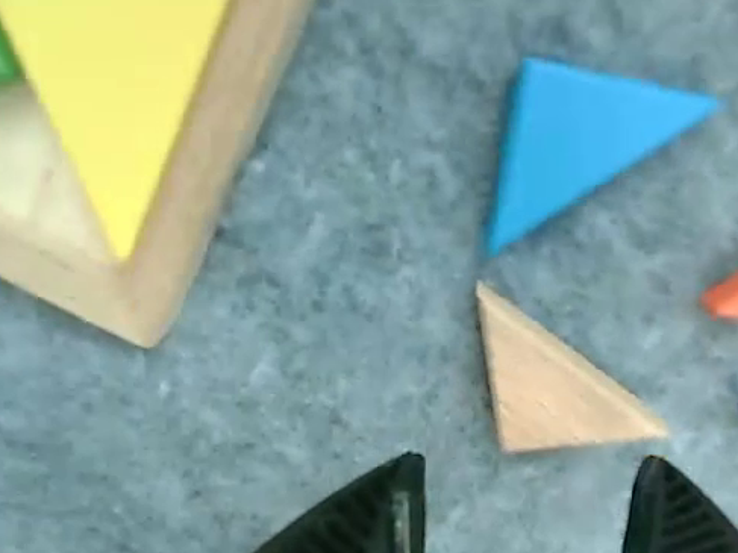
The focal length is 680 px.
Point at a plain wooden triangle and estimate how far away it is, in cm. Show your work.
Pixel: (556, 391)
Edges: (503, 450), (577, 352)
Span in pixels = sqrt((577 - 503)**2 + (450 - 352)**2) = 123 px
Actual span ~ 2.5 cm
Depth = focal length * actual span / span in pixels = 680 * 2.5 / 123 = 13.8 cm
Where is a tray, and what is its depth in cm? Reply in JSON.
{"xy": [208, 187], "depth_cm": 12.0}
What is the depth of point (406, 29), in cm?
11.8
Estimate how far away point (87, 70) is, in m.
0.11
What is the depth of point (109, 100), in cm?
11.3
